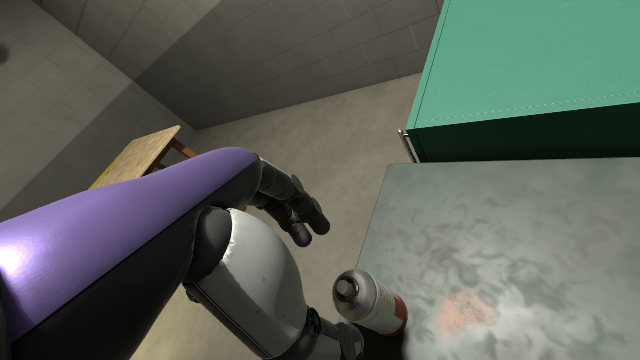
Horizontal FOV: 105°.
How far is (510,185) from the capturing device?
416mm

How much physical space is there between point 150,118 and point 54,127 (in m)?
1.19

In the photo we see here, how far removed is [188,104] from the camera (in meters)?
4.05

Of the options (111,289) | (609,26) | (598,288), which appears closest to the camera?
(111,289)

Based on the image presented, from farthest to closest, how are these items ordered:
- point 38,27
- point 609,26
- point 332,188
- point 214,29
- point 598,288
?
1. point 38,27
2. point 214,29
3. point 332,188
4. point 609,26
5. point 598,288

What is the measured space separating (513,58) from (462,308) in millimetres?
457

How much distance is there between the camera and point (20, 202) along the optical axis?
3.20 m

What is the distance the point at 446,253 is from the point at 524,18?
20.09 inches

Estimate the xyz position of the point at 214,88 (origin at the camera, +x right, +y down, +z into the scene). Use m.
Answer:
(-1.452, -1.259, 3.379)

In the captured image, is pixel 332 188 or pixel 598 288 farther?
pixel 332 188

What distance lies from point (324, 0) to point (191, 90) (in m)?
2.65

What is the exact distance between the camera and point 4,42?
3081 mm

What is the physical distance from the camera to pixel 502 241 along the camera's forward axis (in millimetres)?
378

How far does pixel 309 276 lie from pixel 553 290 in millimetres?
1330

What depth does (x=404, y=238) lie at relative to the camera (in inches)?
18.28

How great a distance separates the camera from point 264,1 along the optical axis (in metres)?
2.04

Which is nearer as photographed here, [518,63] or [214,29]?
[518,63]

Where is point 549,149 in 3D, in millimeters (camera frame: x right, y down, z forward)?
(395, -52, 422)

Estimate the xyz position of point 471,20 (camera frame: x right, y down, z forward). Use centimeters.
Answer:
(36.9, -38.8, 59.8)

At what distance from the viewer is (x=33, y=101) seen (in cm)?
326.9

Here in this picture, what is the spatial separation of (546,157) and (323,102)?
7.885ft

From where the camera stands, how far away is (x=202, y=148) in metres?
4.02

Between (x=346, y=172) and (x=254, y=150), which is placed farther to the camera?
(x=254, y=150)
